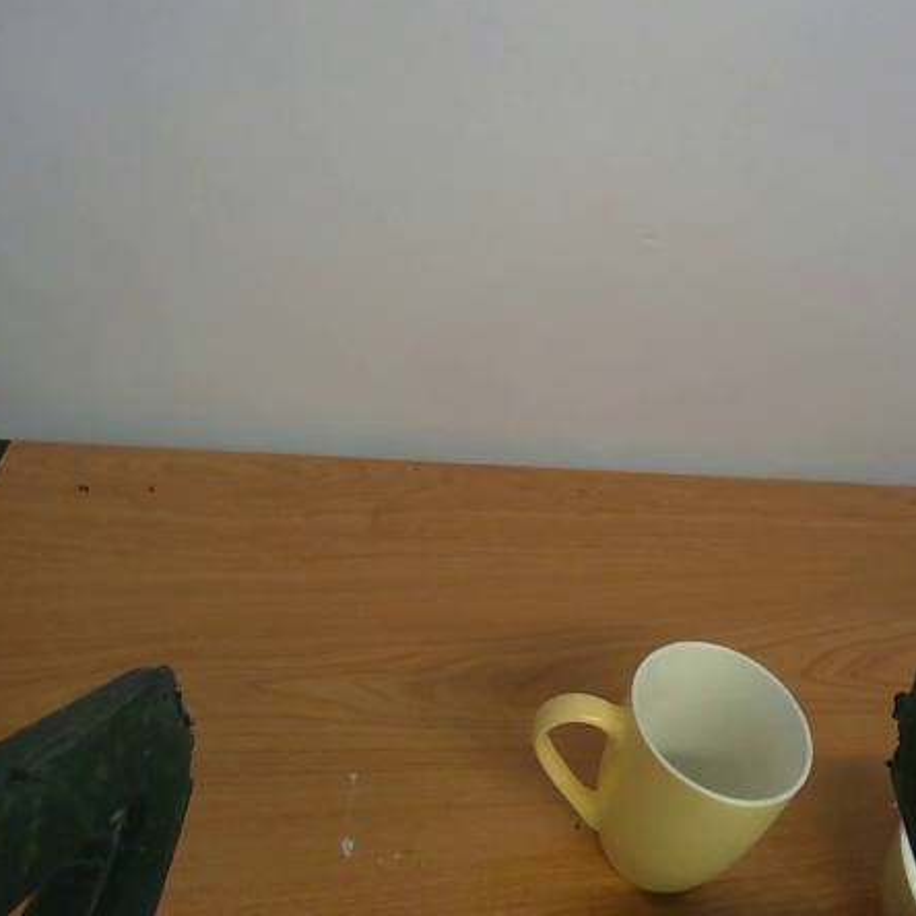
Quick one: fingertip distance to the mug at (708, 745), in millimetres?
327mm.
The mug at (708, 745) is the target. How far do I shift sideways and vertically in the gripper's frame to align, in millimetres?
Right 82mm, down 231mm.
